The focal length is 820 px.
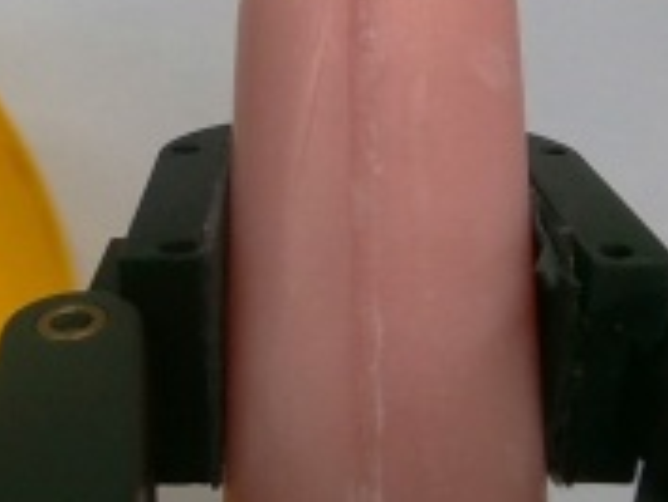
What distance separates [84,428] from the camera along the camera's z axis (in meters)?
0.063

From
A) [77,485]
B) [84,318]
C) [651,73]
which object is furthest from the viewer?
[651,73]

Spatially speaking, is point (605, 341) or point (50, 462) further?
point (605, 341)

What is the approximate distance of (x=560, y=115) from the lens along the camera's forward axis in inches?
9.82

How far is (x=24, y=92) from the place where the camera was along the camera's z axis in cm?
22.3

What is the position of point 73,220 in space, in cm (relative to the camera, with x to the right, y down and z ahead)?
(-6.8, -0.8, 21.1)

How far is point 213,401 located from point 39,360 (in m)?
0.020

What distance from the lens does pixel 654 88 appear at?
25.9 centimetres

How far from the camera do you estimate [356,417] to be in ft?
0.246

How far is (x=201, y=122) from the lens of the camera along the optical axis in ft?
0.750

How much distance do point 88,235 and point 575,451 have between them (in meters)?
0.155

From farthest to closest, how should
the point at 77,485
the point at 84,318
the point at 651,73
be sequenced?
the point at 651,73
the point at 84,318
the point at 77,485

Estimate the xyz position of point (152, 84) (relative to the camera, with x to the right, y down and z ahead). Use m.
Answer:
(-0.052, -0.048, 0.231)

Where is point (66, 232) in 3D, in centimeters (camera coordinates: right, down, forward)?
(-6.9, -0.5, 20.9)

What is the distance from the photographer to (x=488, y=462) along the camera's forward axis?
2.99 inches

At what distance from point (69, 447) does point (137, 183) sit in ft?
0.537

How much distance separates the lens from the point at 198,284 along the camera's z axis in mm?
79

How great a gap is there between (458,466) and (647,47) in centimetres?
22.8

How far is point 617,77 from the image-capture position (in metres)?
0.259

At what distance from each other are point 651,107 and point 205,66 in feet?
0.452

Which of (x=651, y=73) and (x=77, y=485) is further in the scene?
(x=651, y=73)

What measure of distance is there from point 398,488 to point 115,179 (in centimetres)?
16.3
